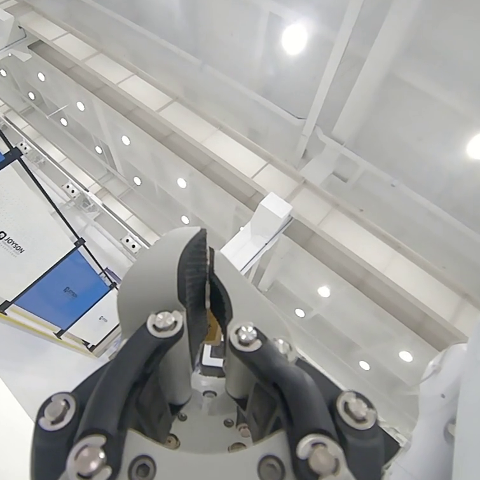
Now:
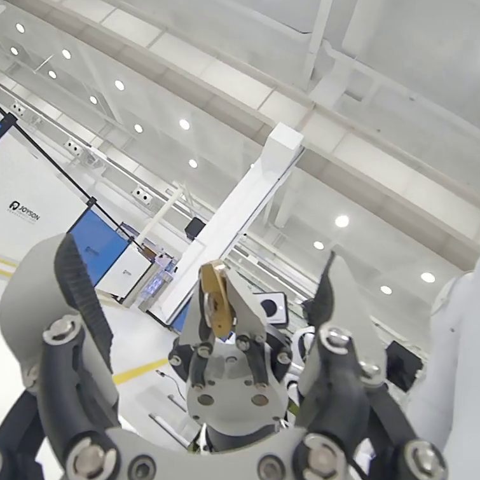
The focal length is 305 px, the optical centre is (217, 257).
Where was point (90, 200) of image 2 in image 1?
[79, 241]
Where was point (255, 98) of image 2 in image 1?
[250, 168]
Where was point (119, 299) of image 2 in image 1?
[90, 347]
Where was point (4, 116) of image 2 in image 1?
[10, 149]
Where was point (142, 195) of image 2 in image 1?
[131, 243]
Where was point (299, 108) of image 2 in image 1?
[290, 181]
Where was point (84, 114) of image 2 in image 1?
[87, 161]
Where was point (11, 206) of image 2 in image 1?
out of view
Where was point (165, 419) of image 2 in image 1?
out of view
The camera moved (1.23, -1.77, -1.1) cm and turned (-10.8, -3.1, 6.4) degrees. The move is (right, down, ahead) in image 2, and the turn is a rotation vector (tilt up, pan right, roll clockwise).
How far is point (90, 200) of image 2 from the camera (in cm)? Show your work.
Same point in image 1: (79, 241)
Lens distortion: small
Without the rotation = (79, 241) rotated by (10.8, 3.1, -6.4) degrees = (91, 198)
Parallax in y = 198 − 200 = -2 px, too small to triangulate
Depth ≈ 341.4 cm
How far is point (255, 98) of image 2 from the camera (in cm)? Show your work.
Same point in image 1: (250, 168)
Lens distortion: small
Without the rotation = (250, 168) rotated by (10.8, 3.1, -6.4) degrees = (256, 96)
Parallax in y = 96 − 98 = -2 px, too small to triangulate
Depth ≈ 729.6 cm
